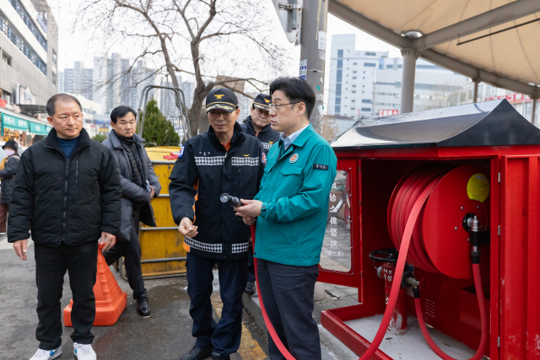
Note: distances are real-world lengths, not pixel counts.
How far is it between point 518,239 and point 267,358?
2034 mm

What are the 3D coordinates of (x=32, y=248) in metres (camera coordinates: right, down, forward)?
(-4.11, 1.18, 6.82)

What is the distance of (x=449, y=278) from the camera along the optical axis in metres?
2.99

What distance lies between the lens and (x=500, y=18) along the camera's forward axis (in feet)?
21.1

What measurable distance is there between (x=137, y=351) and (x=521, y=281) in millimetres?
2815

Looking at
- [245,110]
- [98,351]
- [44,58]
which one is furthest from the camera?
[44,58]

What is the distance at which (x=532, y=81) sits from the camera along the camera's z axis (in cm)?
1012

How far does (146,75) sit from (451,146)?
14389mm

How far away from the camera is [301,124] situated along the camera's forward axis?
2262 mm

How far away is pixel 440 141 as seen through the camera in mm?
2070

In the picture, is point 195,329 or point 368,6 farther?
point 368,6

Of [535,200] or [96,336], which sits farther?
[96,336]

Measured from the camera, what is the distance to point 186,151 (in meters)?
2.85

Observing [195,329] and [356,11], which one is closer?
[195,329]

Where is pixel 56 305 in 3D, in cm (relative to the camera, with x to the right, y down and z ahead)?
(-159, 94, 294)

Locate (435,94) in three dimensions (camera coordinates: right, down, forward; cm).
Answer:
(2474, -1284, 5878)

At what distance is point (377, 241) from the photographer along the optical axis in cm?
340

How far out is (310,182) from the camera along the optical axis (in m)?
2.08

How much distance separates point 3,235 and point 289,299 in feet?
25.1

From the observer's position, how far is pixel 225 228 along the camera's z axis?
2.80 metres

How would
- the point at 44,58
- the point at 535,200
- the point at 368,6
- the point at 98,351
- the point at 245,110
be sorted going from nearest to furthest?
the point at 535,200, the point at 98,351, the point at 368,6, the point at 245,110, the point at 44,58

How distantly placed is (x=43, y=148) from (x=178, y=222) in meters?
1.16

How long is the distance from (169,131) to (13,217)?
31.8 ft
